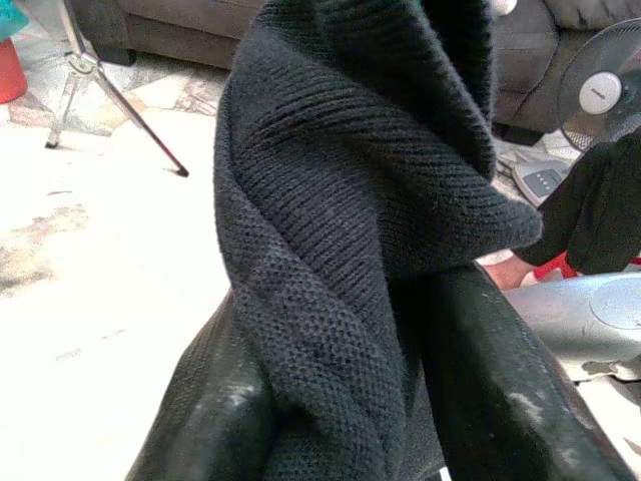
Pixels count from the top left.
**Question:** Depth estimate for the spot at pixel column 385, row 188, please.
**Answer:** 6.5 cm

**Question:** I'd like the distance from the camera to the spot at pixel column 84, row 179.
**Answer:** 111.5 cm

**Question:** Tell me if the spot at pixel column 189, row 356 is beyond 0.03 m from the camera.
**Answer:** yep

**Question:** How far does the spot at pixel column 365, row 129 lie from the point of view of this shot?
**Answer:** 6.1 cm

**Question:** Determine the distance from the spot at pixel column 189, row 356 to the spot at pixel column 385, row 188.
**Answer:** 4.0 cm

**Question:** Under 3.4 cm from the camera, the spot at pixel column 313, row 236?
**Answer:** nope

